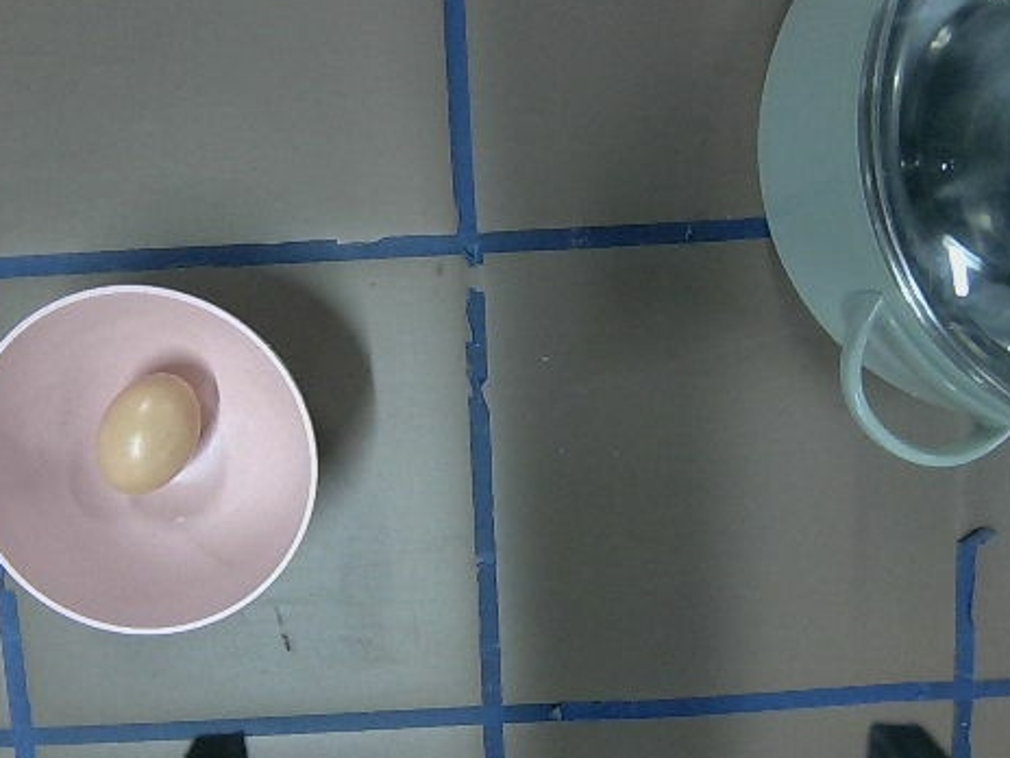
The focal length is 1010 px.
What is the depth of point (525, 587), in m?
0.503
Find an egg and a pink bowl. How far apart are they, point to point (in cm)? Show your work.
Egg: pixel (149, 432), depth ≈ 44.8 cm
Pink bowl: pixel (168, 558), depth ≈ 47.2 cm
Difference in the image plane ≈ 6.0 cm
Depth difference = 47.2 - 44.8 = 2.4 cm
Total distance = sqrt(difference in the image plane^2 + depth difference^2) = sqrt(6.0^2 + 2.4^2) = 6.5 cm
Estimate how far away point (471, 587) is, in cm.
50.3
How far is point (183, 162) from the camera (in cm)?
46.9
